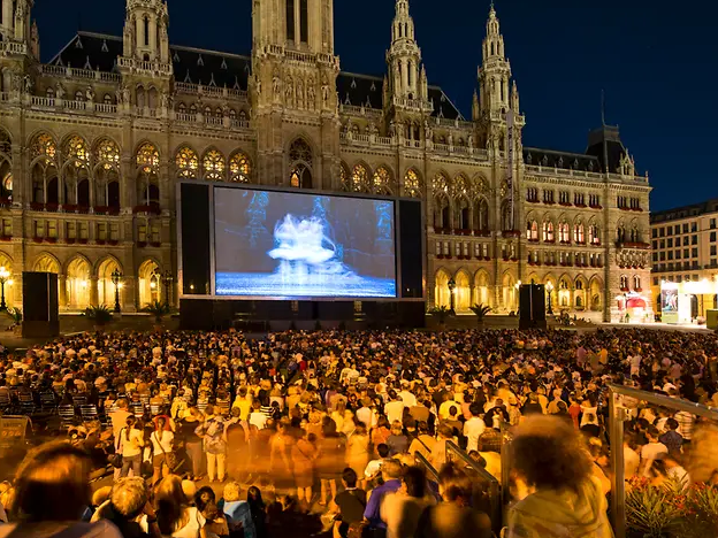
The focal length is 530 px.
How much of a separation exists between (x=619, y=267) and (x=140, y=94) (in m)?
57.1

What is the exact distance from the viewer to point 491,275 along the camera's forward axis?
59.0 meters

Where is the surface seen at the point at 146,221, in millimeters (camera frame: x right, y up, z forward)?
(-18346, 4121, 45653)

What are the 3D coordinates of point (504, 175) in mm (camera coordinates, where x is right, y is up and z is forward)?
(16281, 10482, 60388)

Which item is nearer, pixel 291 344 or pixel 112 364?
pixel 112 364

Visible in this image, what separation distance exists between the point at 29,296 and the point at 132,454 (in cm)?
2377

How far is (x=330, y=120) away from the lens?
49884 mm

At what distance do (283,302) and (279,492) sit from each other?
29.5m

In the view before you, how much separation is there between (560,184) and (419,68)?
72.2 ft

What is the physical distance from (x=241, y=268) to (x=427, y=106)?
108ft

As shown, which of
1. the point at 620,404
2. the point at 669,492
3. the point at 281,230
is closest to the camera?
the point at 620,404

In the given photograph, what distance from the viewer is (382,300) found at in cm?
3906

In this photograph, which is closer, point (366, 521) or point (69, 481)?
point (69, 481)

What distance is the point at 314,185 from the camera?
49502mm

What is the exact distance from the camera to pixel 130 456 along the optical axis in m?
7.33

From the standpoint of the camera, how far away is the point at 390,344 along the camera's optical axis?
69.2ft

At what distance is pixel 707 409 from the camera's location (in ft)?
10.4

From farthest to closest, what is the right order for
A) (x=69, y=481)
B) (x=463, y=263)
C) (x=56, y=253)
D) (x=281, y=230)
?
(x=463, y=263)
(x=56, y=253)
(x=281, y=230)
(x=69, y=481)

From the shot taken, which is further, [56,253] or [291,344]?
[56,253]

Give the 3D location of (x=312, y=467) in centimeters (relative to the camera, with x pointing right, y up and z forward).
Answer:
(-70, -298, 792)

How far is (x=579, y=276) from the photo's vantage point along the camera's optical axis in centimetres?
6489

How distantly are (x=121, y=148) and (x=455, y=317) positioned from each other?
31920 mm

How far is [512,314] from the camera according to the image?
52.1 meters
